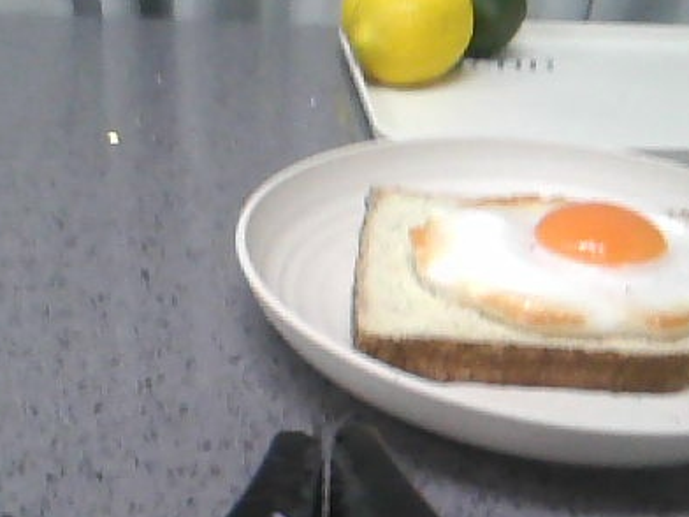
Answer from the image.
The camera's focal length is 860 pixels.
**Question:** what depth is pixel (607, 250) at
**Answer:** I'd estimate 0.282 metres.

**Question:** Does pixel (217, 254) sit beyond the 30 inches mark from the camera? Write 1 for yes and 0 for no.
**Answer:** 0

